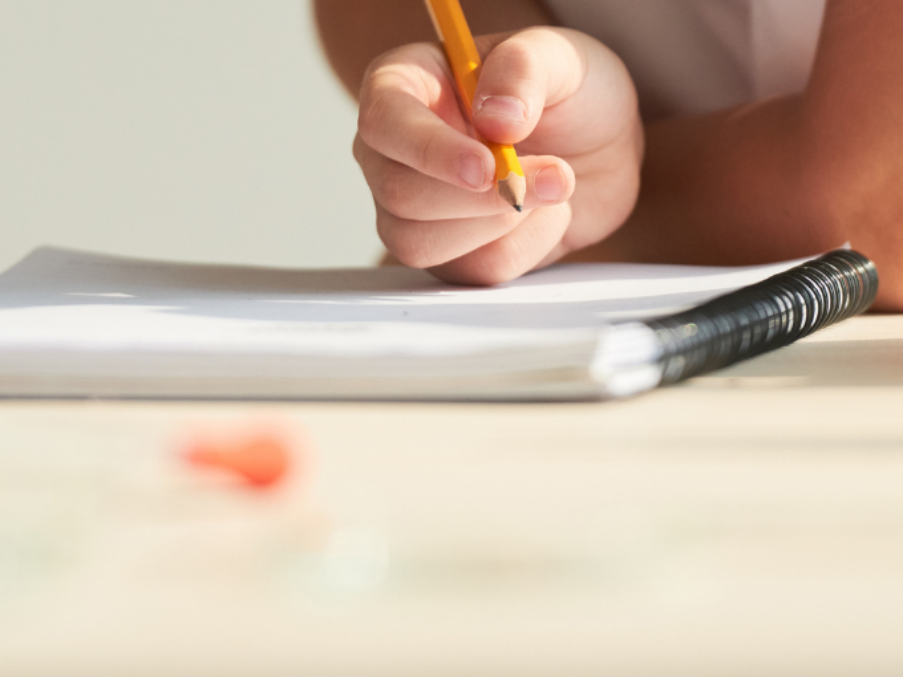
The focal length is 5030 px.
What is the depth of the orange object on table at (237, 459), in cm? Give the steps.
Endpoints: (192, 442), (288, 474)
Real size ≈ 2.3 cm
Size in the image = √((288 − 192)² + (474 − 442)²) = 101 px
Distance from the camera = focal length × real size / size in the image = 5030 × 2.3 / 101 = 114.5 cm
